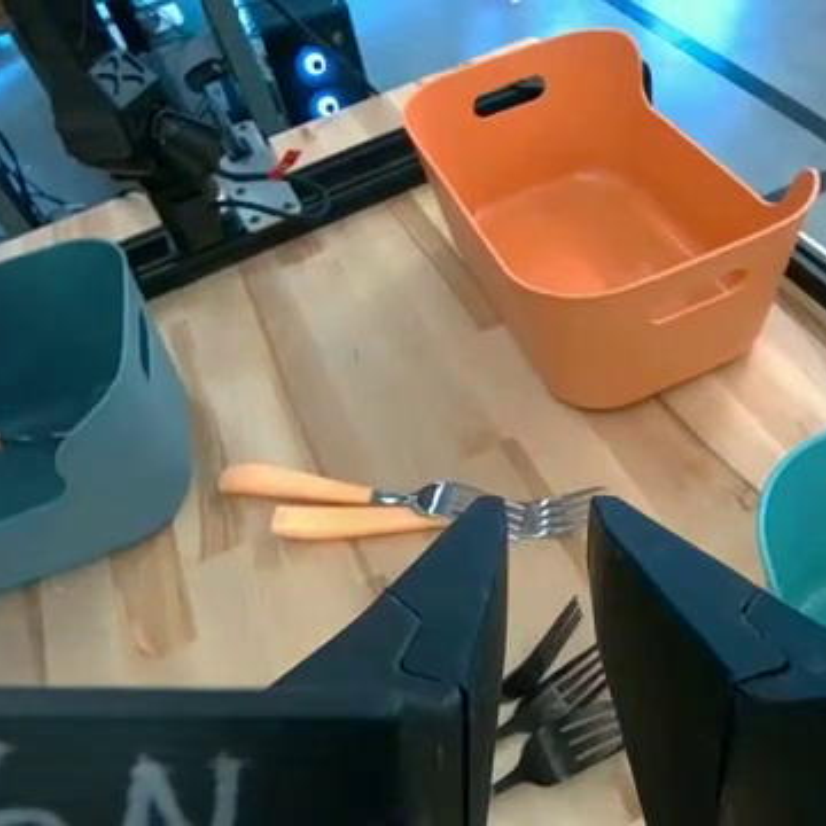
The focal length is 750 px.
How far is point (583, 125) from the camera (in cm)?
60.3
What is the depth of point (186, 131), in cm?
57.0
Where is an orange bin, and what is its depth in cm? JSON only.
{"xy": [625, 251], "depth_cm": 56.7}
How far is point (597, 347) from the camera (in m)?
0.415
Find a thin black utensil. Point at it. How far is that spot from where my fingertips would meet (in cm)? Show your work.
Where the fingertips would meet: at (563, 535), depth ≈ 10.9 cm
Thin black utensil: at (524, 680), depth ≈ 37.6 cm
Ahead = object depth − fingertip depth = 37.6 − 10.9 = 26.7 cm
Right of the fingertips ≈ 0.6 cm
Down from the fingertips ≈ 11.8 cm
Straight-line distance = √(ahead² + right² + down²) = √(26.7² + 0.6² + 11.8²) = 29.2 cm
